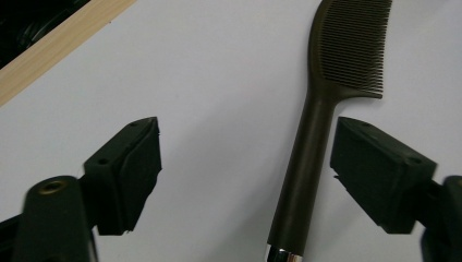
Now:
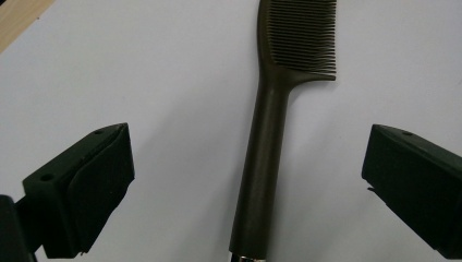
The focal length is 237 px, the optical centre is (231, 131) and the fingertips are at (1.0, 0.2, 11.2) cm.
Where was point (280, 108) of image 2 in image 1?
[326, 118]
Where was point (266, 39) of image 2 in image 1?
[317, 56]
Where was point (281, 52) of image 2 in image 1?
[331, 69]
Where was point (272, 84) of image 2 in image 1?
[321, 96]
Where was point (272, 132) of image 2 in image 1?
[318, 139]
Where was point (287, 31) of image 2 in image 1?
[337, 50]
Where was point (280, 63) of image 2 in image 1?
[329, 78]
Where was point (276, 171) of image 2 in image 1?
[318, 176]
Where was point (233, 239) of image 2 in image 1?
[272, 233]
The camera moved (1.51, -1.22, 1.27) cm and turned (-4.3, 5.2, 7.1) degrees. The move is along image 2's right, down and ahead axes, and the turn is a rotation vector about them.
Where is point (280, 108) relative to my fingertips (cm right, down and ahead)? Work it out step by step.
Match in image 1: (326, 118)
Lens distortion: small
Corrected for the turn = (326, 118) rotated by (4.3, -5.2, -7.1) degrees = (299, 91)
Shift in x = 299 - 280 = 19 px
Pixels from centre = 299 - 231 = 68 px
Depth = (focal length × move right - pixels from centre × move ahead) / shift = (237 × 1.51 - 68 × 1.27) / 19 = (357.87 - 86.36) / 19 = 271.51 / 19 = 14.3 cm
Right of the camera = (x - centre x) × depth / focal length = (280 - 231) × 14.3 / 237 = 3.0 cm
Down from the camera = (y - centre y) × depth / focal length = (108 - 131) × 14.3 / 237 = -1.4 cm
Offset = (right, down, depth) - fingertips = (3.0, -1.4, 14.3) - (1.0, 0.2, 11.2) = (2.0, -1.6, 3.1) cm
Between the fingers? no
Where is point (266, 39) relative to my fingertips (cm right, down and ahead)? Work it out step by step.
Match in image 1: (317, 56)
Lens distortion: small
Corrected for the turn = (317, 56) rotated by (4.3, -5.2, -7.1) degrees = (285, 29)
Shift in x = 285 - 266 = 19 px
Pixels from centre = 285 - 231 = 54 px
Depth = (focal length × move right - pixels from centre × move ahead) / shift = (237 × 1.51 - 54 × 1.27) / 19 = (357.87 - 68.58) / 19 = 289.29 / 19 = 15.2 cm
Right of the camera = (x - centre x) × depth / focal length = (266 - 231) × 15.2 / 237 = 2.2 cm
Down from the camera = (y - centre y) × depth / focal length = (39 - 131) × 15.2 / 237 = -5.9 cm
Offset = (right, down, depth) - fingertips = (2.2, -5.9, 15.2) - (1.0, 0.2, 11.2) = (1.2, -6.1, 4.0) cm
Between the fingers? no
